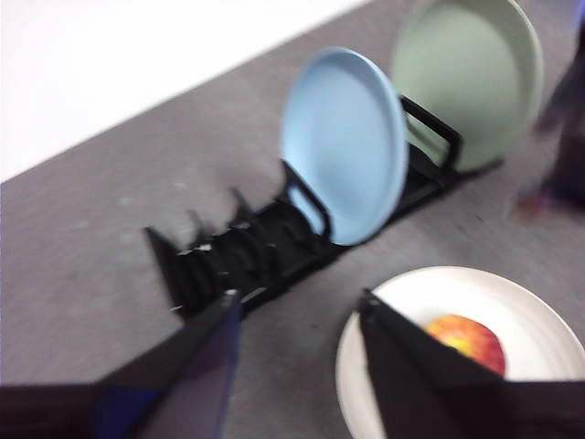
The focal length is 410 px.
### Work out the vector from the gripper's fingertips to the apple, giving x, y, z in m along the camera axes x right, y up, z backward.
(0.126, -0.062, -0.194)

